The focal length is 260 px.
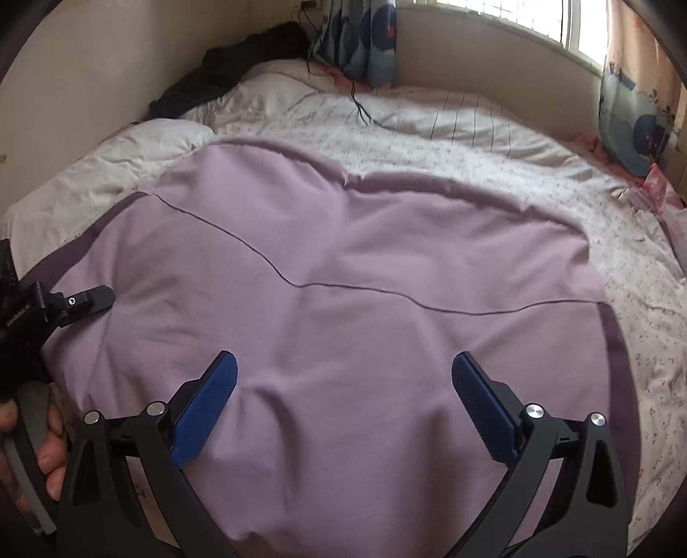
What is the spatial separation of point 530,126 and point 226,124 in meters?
1.07

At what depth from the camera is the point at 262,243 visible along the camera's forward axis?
0.18 m

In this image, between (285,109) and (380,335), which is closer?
(380,335)

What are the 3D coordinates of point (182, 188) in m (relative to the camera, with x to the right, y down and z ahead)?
(-0.151, -0.088, 0.206)

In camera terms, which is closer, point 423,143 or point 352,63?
point 423,143

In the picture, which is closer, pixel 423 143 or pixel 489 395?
pixel 489 395

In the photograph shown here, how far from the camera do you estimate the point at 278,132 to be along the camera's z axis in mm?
566

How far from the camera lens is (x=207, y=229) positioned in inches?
6.94

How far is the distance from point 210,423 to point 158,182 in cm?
25.7

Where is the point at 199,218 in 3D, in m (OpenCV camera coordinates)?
(-0.113, -0.050, 0.184)

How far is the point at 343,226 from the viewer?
20.5 centimetres

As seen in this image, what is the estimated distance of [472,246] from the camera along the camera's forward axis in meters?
0.18

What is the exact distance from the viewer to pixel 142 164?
0.36 m

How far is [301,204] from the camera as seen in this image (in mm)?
215

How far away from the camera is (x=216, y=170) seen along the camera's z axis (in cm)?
21.9

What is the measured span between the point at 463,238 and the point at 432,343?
0.09m

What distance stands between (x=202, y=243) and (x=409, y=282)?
0.15m
